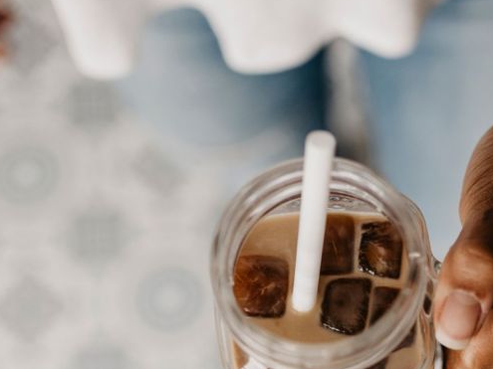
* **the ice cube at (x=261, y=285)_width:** 2.1cm
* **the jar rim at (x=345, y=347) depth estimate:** 38.0cm
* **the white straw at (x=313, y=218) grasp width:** 0.7cm
